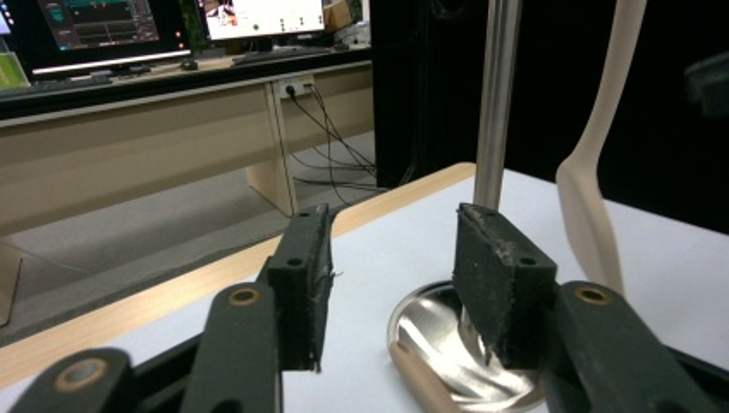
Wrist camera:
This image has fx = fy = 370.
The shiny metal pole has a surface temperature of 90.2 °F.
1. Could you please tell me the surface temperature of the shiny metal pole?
The surface temperature of the shiny metal pole is 90.2 °F.
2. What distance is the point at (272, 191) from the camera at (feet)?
6.3 feet from the camera.
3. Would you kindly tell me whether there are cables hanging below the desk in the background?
Yes, there are.
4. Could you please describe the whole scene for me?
A dark two-fingered gripper reaches over a white tabletop with a light wood edge, where a shiny metal object with an upright pole and a beige utensil can be seen. In the background, there is a long desk with lit screens on it and black cables hanging down to a grey floor.
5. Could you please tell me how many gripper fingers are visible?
Two gripper fingers are visible.
